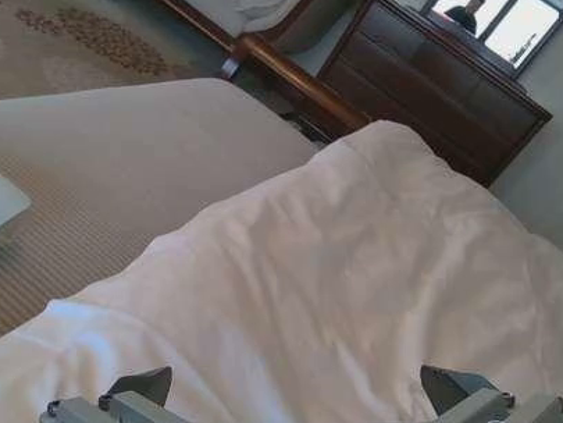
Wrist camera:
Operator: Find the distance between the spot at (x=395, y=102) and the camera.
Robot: About 9.8 feet from the camera.
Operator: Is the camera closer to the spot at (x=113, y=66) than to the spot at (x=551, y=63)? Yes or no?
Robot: Yes
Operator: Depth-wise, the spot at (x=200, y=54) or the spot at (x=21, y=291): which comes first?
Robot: The spot at (x=21, y=291) is in front.
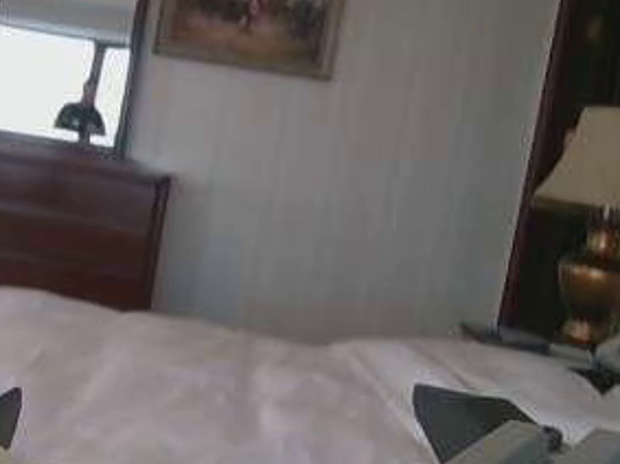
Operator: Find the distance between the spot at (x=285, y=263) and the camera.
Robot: About 12.4 feet from the camera.
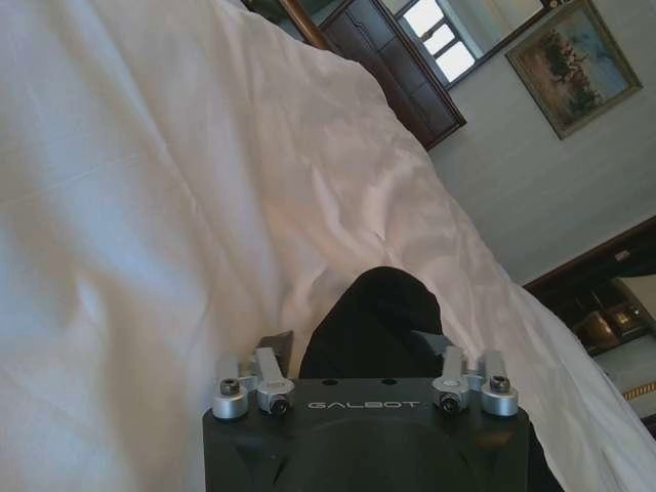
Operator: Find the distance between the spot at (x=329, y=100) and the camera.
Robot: About 1.8 feet from the camera.
